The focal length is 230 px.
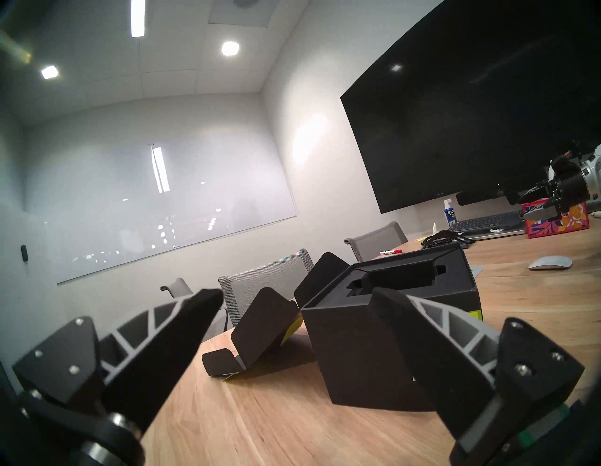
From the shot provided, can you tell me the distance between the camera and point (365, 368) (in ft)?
0.88

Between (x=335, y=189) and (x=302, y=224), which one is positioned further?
(x=302, y=224)

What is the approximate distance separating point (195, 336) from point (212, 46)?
9.228 feet

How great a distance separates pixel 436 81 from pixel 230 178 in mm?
2238

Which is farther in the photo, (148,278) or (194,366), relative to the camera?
(148,278)

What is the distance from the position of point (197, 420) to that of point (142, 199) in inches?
97.73

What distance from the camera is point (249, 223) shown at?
269.7 cm

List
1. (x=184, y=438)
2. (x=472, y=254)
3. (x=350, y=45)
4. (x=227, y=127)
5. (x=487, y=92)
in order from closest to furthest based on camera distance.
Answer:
(x=184, y=438)
(x=472, y=254)
(x=487, y=92)
(x=350, y=45)
(x=227, y=127)

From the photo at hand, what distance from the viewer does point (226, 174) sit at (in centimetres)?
266.1

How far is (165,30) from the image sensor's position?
1.60 meters

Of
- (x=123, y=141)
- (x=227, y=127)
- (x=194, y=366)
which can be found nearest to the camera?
(x=194, y=366)

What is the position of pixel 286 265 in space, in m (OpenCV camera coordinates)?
(-0.063, 0.166, 1.094)

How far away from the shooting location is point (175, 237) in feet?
7.64

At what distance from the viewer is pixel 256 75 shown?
8.691 feet

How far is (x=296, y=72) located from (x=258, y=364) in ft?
8.55

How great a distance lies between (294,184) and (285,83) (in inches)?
45.67

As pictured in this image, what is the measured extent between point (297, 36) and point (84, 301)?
3.36m

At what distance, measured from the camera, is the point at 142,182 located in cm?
224.8

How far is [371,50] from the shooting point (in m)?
1.45

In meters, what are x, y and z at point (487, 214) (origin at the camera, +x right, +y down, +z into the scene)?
(1.040, -0.094, 1.138)

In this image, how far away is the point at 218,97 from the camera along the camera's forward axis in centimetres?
274.4

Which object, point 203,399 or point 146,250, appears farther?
point 146,250

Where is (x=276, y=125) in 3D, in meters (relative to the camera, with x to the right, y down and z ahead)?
(-0.298, -1.348, 2.842)
